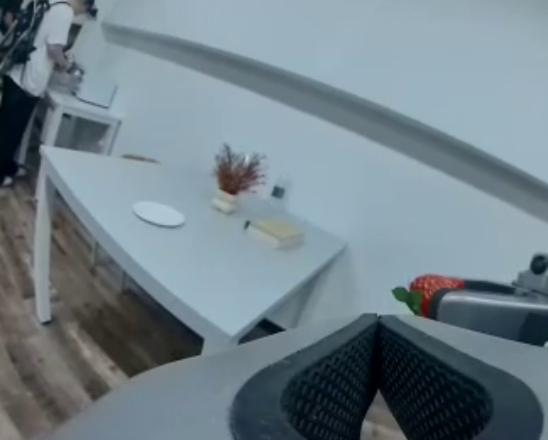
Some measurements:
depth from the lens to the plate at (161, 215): 0.797 m
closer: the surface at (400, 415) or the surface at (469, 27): the surface at (400, 415)
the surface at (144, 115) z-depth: 1.963 m
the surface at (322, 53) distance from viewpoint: 1.177 m
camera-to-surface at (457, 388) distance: 0.053 m
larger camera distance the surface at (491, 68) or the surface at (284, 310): the surface at (284, 310)
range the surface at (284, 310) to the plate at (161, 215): 1.006 m
